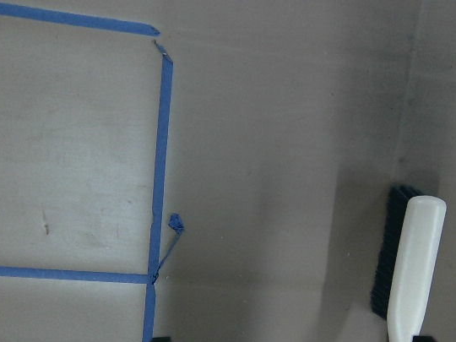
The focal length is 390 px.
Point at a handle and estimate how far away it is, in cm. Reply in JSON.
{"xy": [426, 210], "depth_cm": 36.5}
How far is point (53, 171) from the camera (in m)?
0.367
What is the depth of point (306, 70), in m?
0.381
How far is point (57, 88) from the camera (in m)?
0.355
